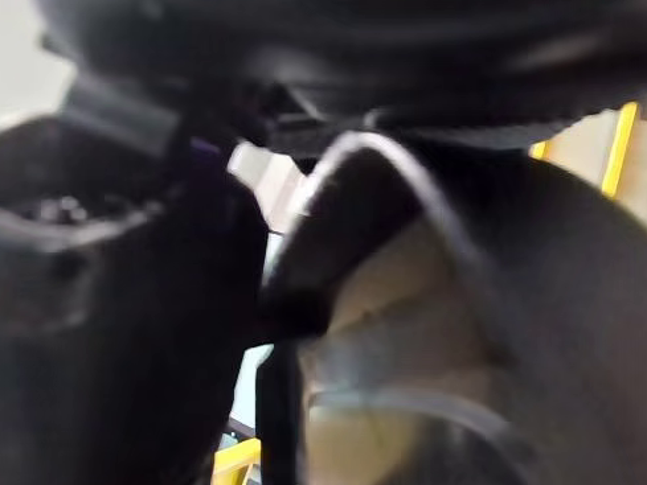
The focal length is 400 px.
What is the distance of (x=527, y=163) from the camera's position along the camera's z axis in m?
0.060

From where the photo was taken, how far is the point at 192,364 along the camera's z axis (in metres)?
0.060

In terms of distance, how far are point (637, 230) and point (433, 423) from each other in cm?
11.1

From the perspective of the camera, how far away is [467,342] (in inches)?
4.80

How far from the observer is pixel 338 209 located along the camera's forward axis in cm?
10.7

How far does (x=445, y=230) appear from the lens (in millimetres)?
58

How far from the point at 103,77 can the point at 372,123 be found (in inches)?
1.37

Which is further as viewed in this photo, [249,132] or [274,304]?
[274,304]

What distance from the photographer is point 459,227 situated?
66 mm

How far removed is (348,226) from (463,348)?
0.055 metres

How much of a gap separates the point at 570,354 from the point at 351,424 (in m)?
0.115

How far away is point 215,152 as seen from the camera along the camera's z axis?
5.6cm

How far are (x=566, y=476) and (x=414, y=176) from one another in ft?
0.265

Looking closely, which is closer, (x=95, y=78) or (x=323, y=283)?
(x=95, y=78)

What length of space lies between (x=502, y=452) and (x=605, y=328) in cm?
6.8

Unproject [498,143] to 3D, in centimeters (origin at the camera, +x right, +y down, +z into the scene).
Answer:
(2.7, -1.5, 5.9)

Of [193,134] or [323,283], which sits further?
[323,283]

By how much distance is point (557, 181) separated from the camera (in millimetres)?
57

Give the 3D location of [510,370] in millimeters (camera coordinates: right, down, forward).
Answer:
(48, 34, 99)

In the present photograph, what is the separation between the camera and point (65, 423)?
0.168 ft

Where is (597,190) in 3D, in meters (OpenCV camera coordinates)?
(0.043, -0.008, 0.058)
